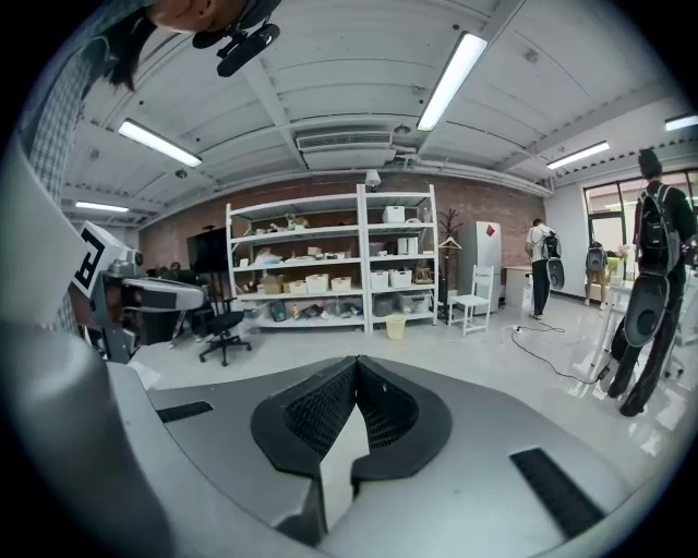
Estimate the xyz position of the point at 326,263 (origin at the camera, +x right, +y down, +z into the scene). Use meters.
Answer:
(-0.402, -0.220, 2.118)

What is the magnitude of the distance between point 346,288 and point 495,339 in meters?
1.99

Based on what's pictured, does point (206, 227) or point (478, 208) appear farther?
point (478, 208)

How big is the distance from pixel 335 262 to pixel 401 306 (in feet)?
3.65

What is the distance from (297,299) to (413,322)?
1915 mm

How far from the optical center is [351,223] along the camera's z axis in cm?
262.7

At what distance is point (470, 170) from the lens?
2.18 metres

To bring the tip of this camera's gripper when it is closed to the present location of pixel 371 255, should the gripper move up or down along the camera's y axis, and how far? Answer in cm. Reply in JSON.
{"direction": "up", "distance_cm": 43.2}

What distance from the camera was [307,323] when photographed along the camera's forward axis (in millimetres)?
2222

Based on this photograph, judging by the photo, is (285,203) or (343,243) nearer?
(285,203)

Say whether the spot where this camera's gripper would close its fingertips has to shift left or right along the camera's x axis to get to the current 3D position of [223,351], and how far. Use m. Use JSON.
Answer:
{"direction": "left", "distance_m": 1.518}

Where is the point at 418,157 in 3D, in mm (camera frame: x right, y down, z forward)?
(931, -1890, 2120)

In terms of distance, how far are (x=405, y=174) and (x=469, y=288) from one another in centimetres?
221.7

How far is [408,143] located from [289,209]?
84.44 inches

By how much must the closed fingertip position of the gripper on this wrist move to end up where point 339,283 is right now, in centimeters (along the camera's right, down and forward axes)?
(-22.5, -0.3, 203.0)

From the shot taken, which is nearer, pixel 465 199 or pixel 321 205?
pixel 321 205

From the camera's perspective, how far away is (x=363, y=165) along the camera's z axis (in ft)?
7.68

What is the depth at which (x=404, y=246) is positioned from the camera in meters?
2.31

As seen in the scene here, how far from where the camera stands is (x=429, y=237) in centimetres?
263.2

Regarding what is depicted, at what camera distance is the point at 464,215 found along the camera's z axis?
2.63m

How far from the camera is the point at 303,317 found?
7.824 ft

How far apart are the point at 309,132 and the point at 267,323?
2.75 metres

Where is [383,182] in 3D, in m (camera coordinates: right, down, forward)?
(0.437, -1.666, 2.565)

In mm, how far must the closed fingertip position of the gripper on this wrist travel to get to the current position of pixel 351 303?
2650

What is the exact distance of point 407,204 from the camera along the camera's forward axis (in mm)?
2408
